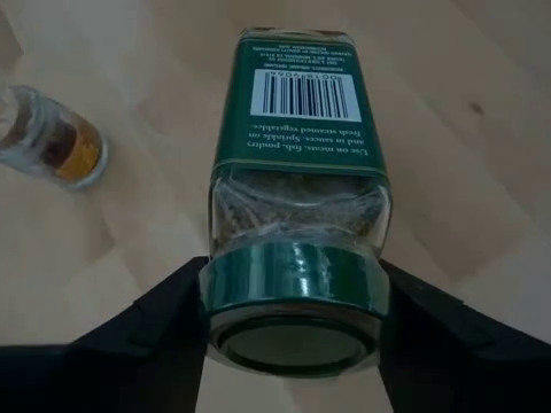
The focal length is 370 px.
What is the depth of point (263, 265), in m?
0.070
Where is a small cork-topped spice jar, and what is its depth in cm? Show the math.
Location: (38, 138)
Endpoints: (24, 172), (53, 100)
Size in pixels = sqrt((53 - 24)**2 + (172 - 100)**2) = 78 px
Physical size ~ 3.9 cm
Distance = focal length * physical size / size in pixels = 370 * 3.9 / 78 = 18.5 cm
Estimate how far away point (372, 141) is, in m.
0.093
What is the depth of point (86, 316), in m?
0.200
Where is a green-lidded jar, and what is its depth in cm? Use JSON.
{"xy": [296, 285], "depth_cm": 6.7}
